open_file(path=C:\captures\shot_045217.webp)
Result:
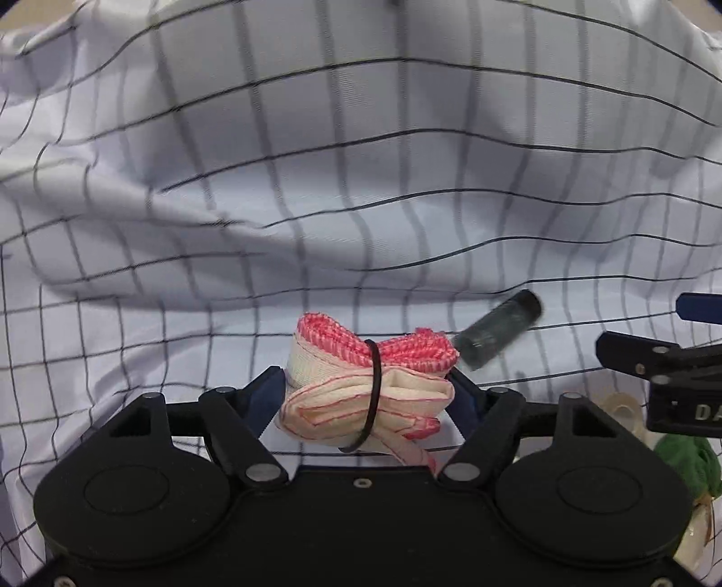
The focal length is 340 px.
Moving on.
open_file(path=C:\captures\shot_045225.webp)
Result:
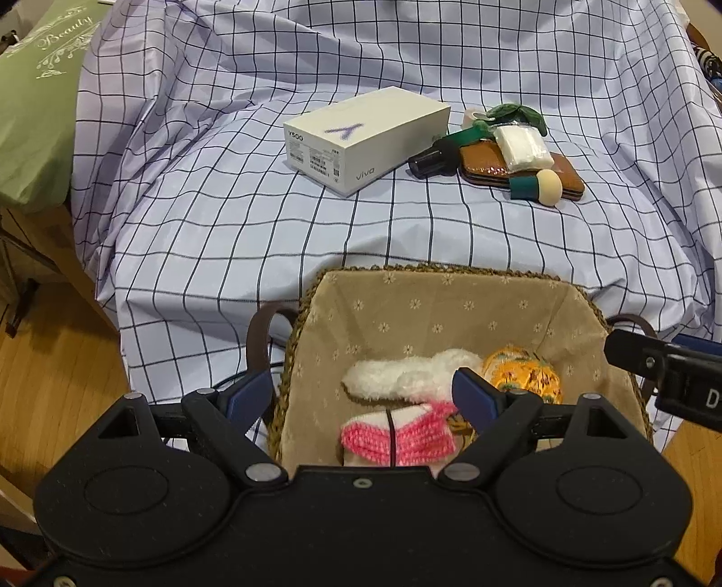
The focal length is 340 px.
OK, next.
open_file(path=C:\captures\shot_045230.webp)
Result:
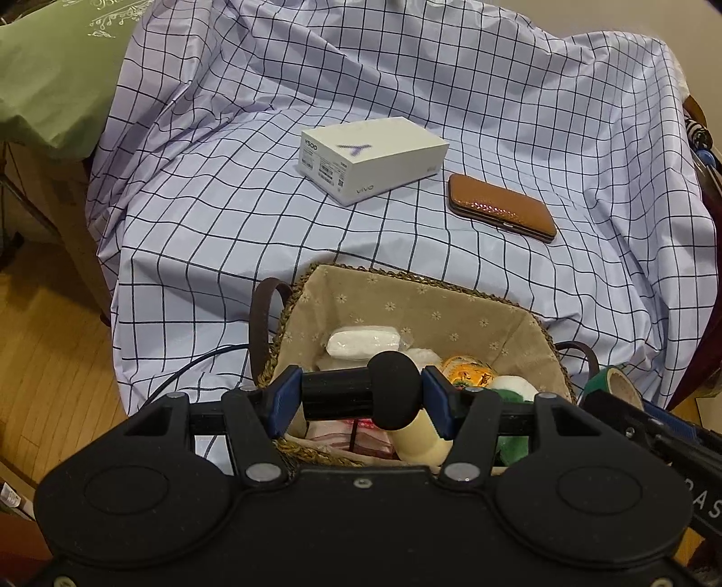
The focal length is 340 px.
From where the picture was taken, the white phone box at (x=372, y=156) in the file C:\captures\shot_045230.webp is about 13.2 in away.
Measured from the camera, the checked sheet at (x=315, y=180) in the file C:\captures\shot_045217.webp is 7.0 in away.
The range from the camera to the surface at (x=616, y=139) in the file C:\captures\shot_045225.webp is 14.7 in.
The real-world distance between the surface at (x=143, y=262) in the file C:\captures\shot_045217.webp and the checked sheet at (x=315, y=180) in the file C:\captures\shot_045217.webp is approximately 4.6 in.
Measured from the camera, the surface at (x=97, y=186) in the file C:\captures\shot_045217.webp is 4.9 in away.
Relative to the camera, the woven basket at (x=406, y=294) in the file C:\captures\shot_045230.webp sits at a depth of 12.1 in.
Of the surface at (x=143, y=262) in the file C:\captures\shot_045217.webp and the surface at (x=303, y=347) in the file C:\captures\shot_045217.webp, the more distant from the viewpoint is the surface at (x=143, y=262) in the file C:\captures\shot_045217.webp.
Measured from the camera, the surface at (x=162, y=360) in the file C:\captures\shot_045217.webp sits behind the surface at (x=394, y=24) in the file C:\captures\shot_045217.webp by 3.7 in.
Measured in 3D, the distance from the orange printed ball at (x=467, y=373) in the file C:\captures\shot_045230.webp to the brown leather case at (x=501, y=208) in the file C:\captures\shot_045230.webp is 8.7 in.
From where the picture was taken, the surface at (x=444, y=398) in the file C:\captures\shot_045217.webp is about 4.7 in away.
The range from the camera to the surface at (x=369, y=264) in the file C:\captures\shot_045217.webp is 8.2 in.
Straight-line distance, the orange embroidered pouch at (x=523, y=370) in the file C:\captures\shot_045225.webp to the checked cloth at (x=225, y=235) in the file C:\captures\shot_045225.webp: 11.0 in.
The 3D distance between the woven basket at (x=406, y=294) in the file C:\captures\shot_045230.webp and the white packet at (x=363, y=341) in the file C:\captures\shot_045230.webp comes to 2.6 in.
